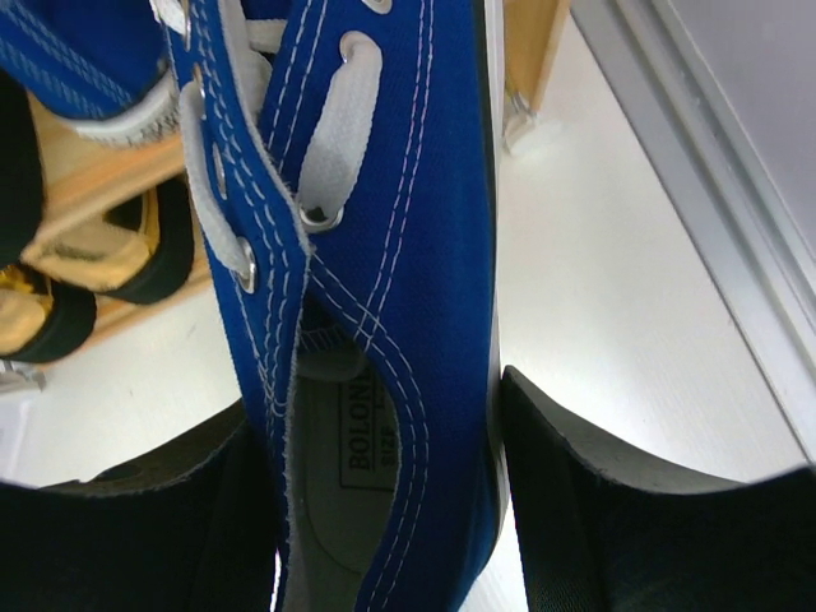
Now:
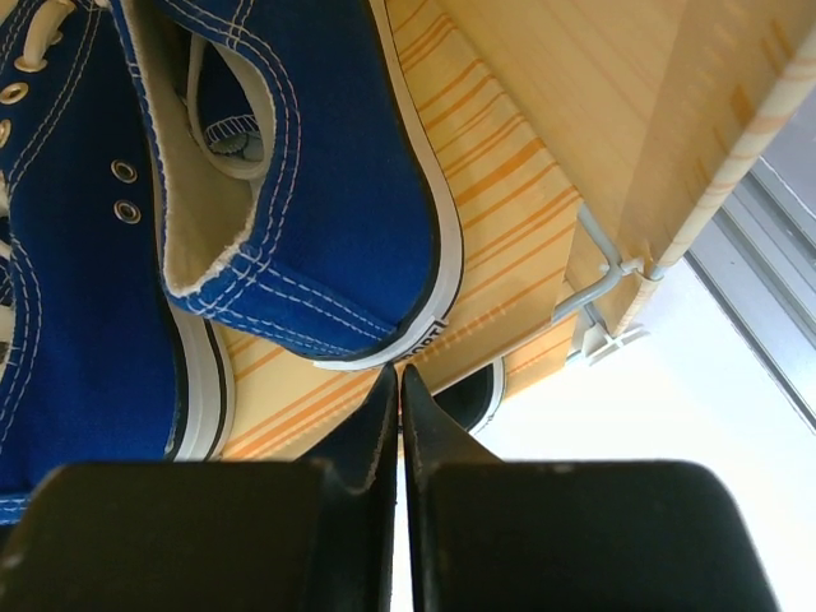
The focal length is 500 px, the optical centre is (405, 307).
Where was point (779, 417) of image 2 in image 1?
[650, 201]
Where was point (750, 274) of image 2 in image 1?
[645, 93]
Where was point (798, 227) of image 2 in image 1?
[686, 58]
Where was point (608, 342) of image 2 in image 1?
[528, 123]
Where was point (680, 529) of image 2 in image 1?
on the gripper
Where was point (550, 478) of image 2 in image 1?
on the gripper
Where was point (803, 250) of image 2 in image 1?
[687, 77]
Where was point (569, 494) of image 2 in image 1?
on the gripper
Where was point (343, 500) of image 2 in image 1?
on the gripper
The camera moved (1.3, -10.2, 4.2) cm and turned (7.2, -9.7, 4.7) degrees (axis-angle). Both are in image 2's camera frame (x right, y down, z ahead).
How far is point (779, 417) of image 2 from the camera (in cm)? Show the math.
Same point in image 1: (650, 201)
Lens distortion: small
Corrected for the turn = (650, 201) rotated by (-7.2, 9.7, -4.7) degrees = (750, 233)
Parallax in y = 233 - 417 = -184 px
Pixels from centre = 233 - 307 = -74 px
Depth = (focal length × move down - pixels from centre × move ahead) / parallax = (500 × (-10.2) - (-74) × 4.2) / (-184) = (-5100 - (-310.8)) / (-184) = -4789.2 / (-184) = 26.0 cm
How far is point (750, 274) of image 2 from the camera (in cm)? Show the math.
Same point in image 1: (645, 93)
Lens distortion: small
Corrected for the turn = (645, 93) rotated by (-7.2, 9.7, -4.7) degrees = (726, 124)
Parallax in y = 124 - 274 = -150 px
Pixels from centre = 124 - 307 = -183 px
Depth = (focal length × move down - pixels from centre × move ahead) / parallax = (500 × (-10.2) - (-183) × 4.2) / (-150) = (-5100 - (-768.6)) / (-150) = -4331.4 / (-150) = 28.9 cm
